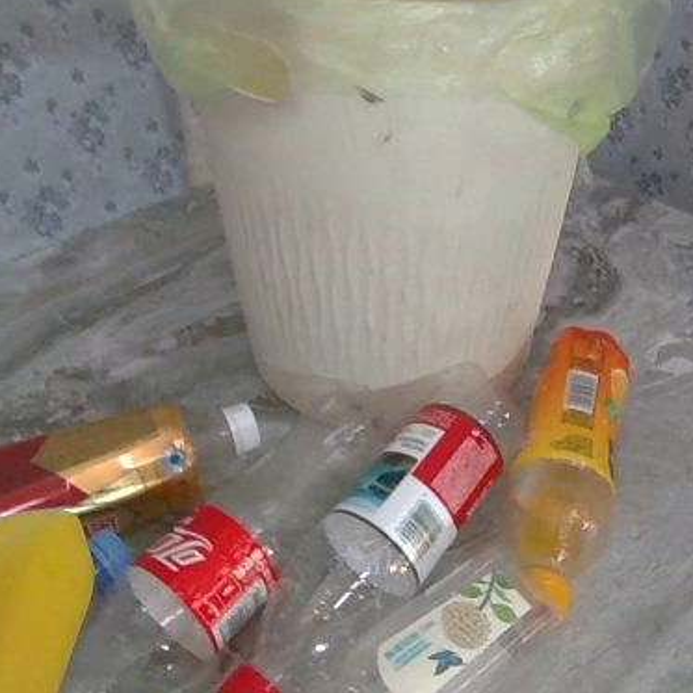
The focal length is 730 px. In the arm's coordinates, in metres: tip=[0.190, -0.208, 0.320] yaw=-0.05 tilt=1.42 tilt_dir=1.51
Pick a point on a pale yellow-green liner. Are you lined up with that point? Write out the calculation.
Pale yellow-green liner: pixel (394, 38)
Spot straight below the gripper: below the picture
Offset right in the picture: about -0.022 m
Offset up in the picture: about 0.266 m
Picture right, in the arm's axes = (cos(yaw), sin(yaw)) = (cos(-0.05), sin(-0.05)) = (0.999, -0.050)
Picture up, in the arm's axes = (-sin(yaw), cos(yaw)) = (0.050, 0.999)
Move = offset right * picture right + offset up * picture up = -0.022 * (0.999, -0.050) + 0.266 * (0.050, 0.999) = (-0.009, 0.267) m
Target = tip + move = (0.190, -0.208) + (-0.009, 0.267) = (0.181, 0.059) m
Length of the move = sqrt((-0.009)^2 + 0.267^2) = 0.267 m
Lined up (within 0.02 m)? 0.267 >= 0.02, so no
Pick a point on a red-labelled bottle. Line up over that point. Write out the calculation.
Red-labelled bottle: pixel (417, 493)
Spot straight below the gripper: below the picture
Offset right in the picture: about -0.006 m
Offset up in the picture: about 0.200 m
Picture right, in the arm's axes = (cos(yaw), sin(yaw)) = (cos(-0.05), sin(-0.05)) = (0.999, -0.050)
Picture up, in the arm's axes = (-sin(yaw), cos(yaw)) = (0.050, 0.999)
Move = offset right * picture right + offset up * picture up = -0.006 * (0.999, -0.050) + 0.200 * (0.050, 0.999) = (0.004, 0.200) m
Target = tip + move = (0.190, -0.208) + (0.004, 0.200) = (0.194, -0.008) m
Length of the move = sqrt(0.004^2 + 0.200^2) = 0.200 m
Already lined up (within 0.02 m)? 0.200 >= 0.02, so no
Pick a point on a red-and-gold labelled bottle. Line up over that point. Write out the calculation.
Red-and-gold labelled bottle: pixel (60, 474)
Spot straight below the gripper: below the picture
Offset right in the picture: about -0.197 m
Offset up in the picture: about 0.203 m
Picture right, in the arm's axes = (cos(yaw), sin(yaw)) = (cos(-0.05), sin(-0.05)) = (0.999, -0.050)
Picture up, in the arm's axes = (-sin(yaw), cos(yaw)) = (0.050, 0.999)
Move = offset right * picture right + offset up * picture up = -0.197 * (0.999, -0.050) + 0.203 * (0.050, 0.999) = (-0.187, 0.213) m
Target = tip + move = (0.190, -0.208) + (-0.187, 0.213) = (0.003, 0.005) m
Length of the move = sqrt((-0.187)^2 + 0.213^2) = 0.283 m
Already lined up (within 0.02 m)? 0.283 >= 0.02, so no
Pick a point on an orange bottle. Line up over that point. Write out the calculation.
Orange bottle: pixel (567, 446)
Spot straight below the gripper: below the picture
Offset right in the picture: about 0.080 m
Offset up in the picture: about 0.239 m
Picture right, in the arm's axes = (cos(yaw), sin(yaw)) = (cos(-0.05), sin(-0.05)) = (0.999, -0.050)
Picture up, in the arm's axes = (-sin(yaw), cos(yaw)) = (0.050, 0.999)
Move = offset right * picture right + offset up * picture up = 0.080 * (0.999, -0.050) + 0.239 * (0.050, 0.999) = (0.092, 0.235) m
Target = tip + move = (0.190, -0.208) + (0.092, 0.235) = (0.282, 0.027) m
Length of the move = sqrt(0.092^2 + 0.235^2) = 0.252 m
Already lined up (within 0.02 m)? 0.252 >= 0.02, so no
